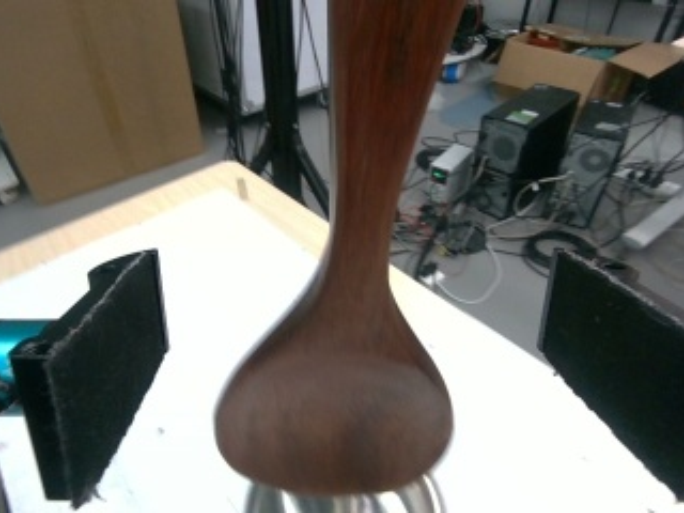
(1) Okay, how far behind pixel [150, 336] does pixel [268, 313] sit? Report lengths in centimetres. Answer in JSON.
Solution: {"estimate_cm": 40.1}
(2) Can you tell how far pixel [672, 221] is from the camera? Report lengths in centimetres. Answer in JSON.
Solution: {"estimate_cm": 159.4}
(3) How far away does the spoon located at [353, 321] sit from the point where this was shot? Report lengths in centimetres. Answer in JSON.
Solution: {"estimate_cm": 9.9}
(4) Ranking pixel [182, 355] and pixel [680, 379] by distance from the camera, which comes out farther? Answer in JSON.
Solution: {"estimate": "pixel [182, 355]"}
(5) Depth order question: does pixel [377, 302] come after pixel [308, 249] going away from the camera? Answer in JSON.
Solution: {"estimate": false}
